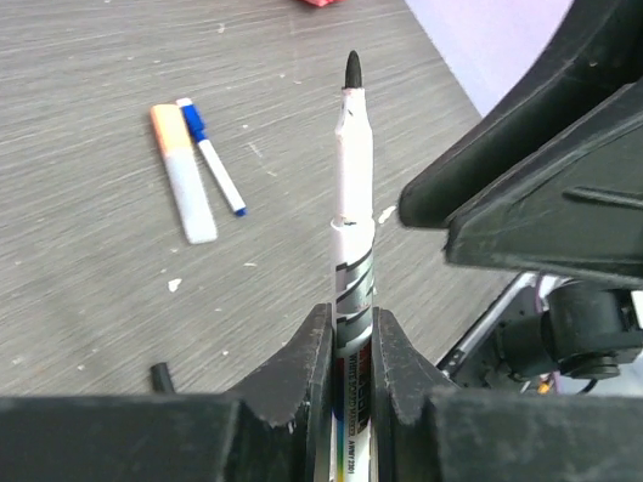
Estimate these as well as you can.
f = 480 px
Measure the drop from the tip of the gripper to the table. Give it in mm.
The drop is 225 mm.
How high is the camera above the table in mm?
The camera is at 345 mm.
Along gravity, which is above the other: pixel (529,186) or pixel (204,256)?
It's pixel (529,186).
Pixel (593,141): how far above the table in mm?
It's 299 mm up.
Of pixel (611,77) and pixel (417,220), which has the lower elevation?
Pixel (417,220) is lower.
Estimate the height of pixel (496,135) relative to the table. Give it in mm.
It's 273 mm up.
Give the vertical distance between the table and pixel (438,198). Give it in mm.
It's 255 mm up.
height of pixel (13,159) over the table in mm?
Its height is 0 mm.
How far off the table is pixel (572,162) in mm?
It's 293 mm up.
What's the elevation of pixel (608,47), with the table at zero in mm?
It's 300 mm up.
